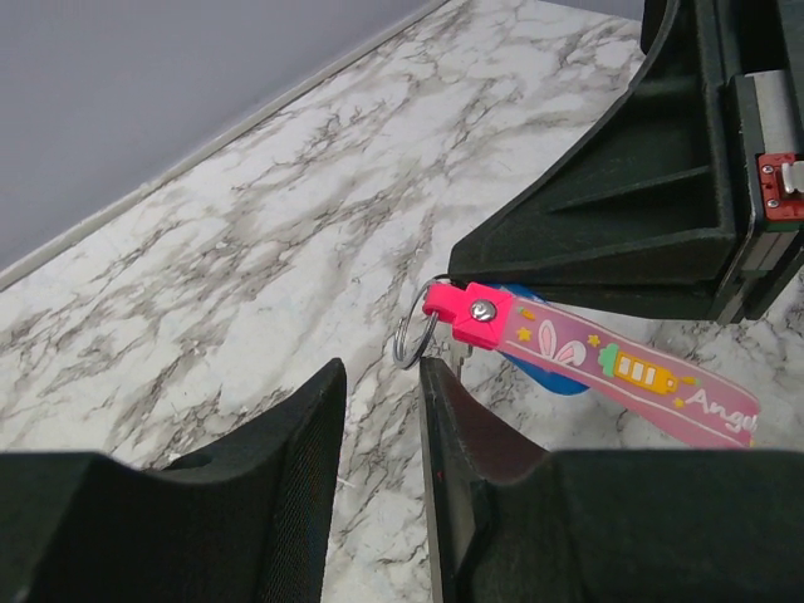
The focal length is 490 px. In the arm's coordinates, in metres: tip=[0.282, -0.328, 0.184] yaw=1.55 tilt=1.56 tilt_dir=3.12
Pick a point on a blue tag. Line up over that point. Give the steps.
Blue tag: at (554, 382)
Going straight down, the gripper lands at: (451, 525)
Gap right in the picture ≈ 0.050 m
Gap up in the picture ≈ -0.004 m
Picture right, in the arm's axes = (cos(yaw), sin(yaw)) = (cos(1.55), sin(1.55)) = (0.021, 1.000)
Picture up, in the arm's axes = (-sin(yaw), cos(yaw)) = (-1.000, 0.021)
Move = gap right × picture right + gap up × picture up = 0.050 × (0.021, 1.000) + (-0.004) × (-1.000, 0.021) = (0.005, 0.050) m
Target = tip + move = (0.282, -0.328) + (0.005, 0.050) = (0.287, -0.278) m
Length of the move = √(0.005² + 0.050²) = 0.050 m
Lined up before moving (within 0.02 m)? 0.050 ≥ 0.02, so no
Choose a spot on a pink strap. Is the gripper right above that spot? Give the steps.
Pink strap: at (691, 402)
Going straight down, the gripper lands at: (451, 525)
Gap right in the picture ≈ 0.084 m
Gap up in the picture ≈ -0.017 m (as if seen from straight overhead; perspective puts the point's pixel above the landing spot)
Picture right, in the arm's axes = (cos(yaw), sin(yaw)) = (cos(1.55), sin(1.55)) = (0.021, 1.000)
Picture up, in the arm's axes = (-sin(yaw), cos(yaw)) = (-1.000, 0.021)
Move = gap right × picture right + gap up × picture up = 0.084 × (0.021, 1.000) + (-0.017) × (-1.000, 0.021) = (0.019, 0.084) m
Target = tip + move = (0.282, -0.328) + (0.019, 0.084) = (0.301, -0.244) m
Length of the move = √(0.019² + 0.084²) = 0.086 m
Lined up (within 0.02 m)? 0.086 ≥ 0.02, so no
